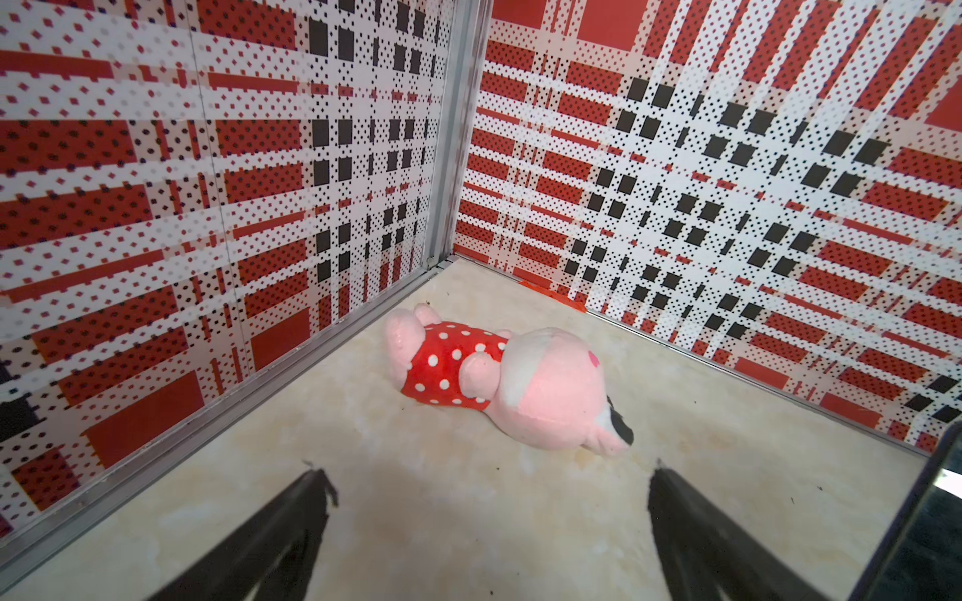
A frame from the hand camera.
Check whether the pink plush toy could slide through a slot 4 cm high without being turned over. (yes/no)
No.
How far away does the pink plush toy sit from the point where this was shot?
Around 24.2 cm.
